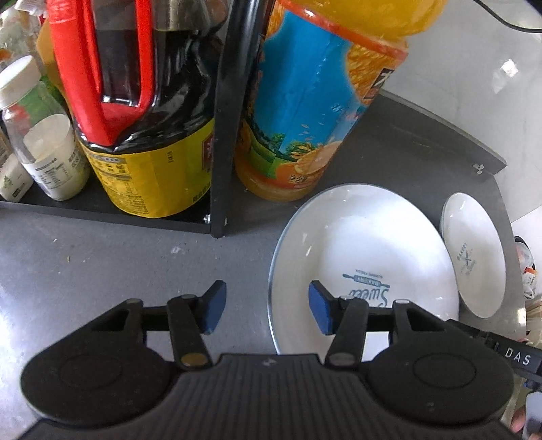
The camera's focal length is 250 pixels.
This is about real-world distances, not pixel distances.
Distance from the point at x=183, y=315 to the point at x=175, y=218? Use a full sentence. The distance of the point at x=175, y=218 from the point at x=183, y=315 is about 11.3 cm.
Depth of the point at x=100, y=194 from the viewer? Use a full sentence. Along the camera's viewing axis, the point at x=100, y=194 is 18.3 cm out.
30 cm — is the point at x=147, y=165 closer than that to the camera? Yep.
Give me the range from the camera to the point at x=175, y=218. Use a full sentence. In this image, the depth of the point at x=175, y=218 is roughly 18.2 cm.
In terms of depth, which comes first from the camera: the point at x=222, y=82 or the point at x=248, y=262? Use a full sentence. The point at x=222, y=82 and the point at x=248, y=262 differ in depth, and the closer of them is the point at x=222, y=82.
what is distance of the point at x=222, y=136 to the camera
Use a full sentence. From the lens, the point at x=222, y=136 is about 10.0 cm away.
